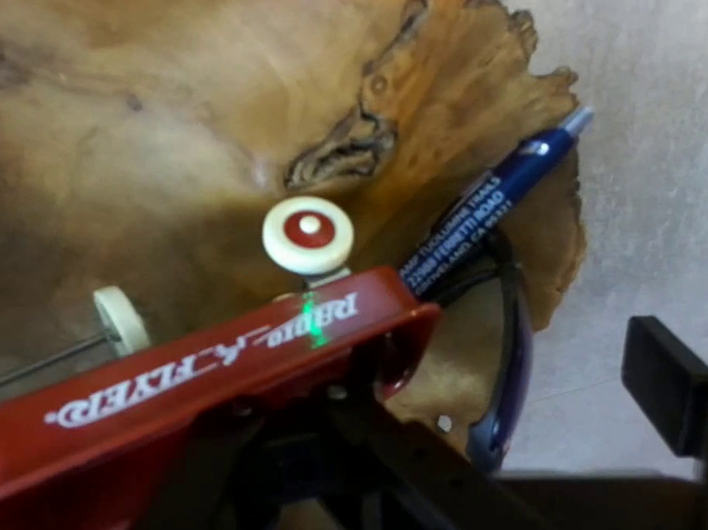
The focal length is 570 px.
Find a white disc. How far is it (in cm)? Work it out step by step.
Pixel: (316, 258)
Edges: (262, 235), (354, 235)
Apparent size = 354 - 262 = 92 px
Physical size ≈ 2.1 cm
Depth = focal length × physical size / apparent size = 570 × 2.1 / 92 = 13.0 cm
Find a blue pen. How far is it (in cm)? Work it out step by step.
Pixel: (509, 180)
Edges: (480, 178), (510, 209)
Apparent size = √((510 - 480)² + (209 - 178)²) = 43 px
Physical size ≈ 1.2 cm
Depth = focal length × physical size / apparent size = 570 × 1.2 / 43 = 15.9 cm
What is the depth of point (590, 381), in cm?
30.2
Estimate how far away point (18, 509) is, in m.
0.100
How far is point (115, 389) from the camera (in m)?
0.105
